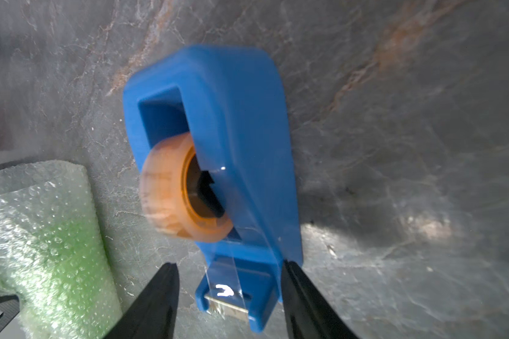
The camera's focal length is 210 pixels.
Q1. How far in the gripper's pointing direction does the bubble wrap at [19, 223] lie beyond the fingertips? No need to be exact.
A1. ~72 mm

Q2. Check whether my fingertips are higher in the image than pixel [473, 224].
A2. no

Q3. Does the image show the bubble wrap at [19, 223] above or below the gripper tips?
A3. above

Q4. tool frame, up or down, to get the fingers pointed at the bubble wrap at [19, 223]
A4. down

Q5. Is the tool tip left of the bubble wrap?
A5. no

